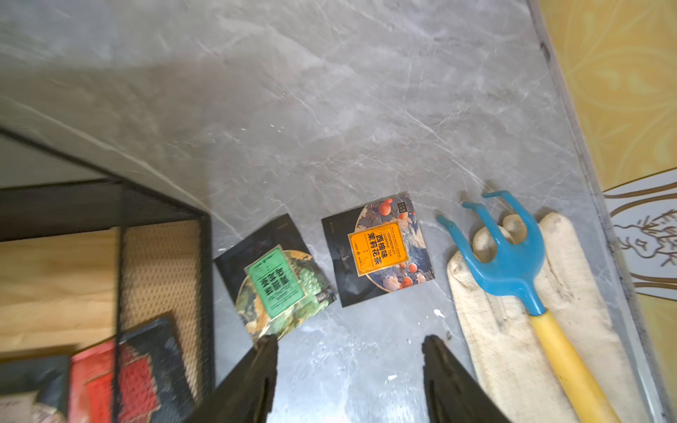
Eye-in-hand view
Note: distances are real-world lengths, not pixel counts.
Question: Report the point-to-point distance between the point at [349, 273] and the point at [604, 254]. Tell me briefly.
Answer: Roughly 10.5 inches.

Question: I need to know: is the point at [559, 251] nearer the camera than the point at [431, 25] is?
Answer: yes

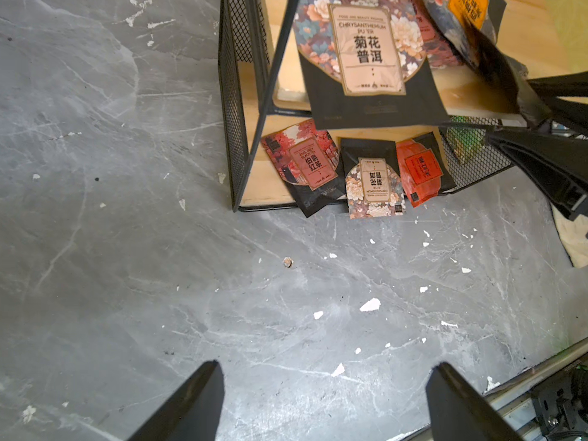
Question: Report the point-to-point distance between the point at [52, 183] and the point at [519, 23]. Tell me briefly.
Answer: Roughly 16.1 inches.

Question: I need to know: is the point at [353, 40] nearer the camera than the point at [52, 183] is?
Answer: yes

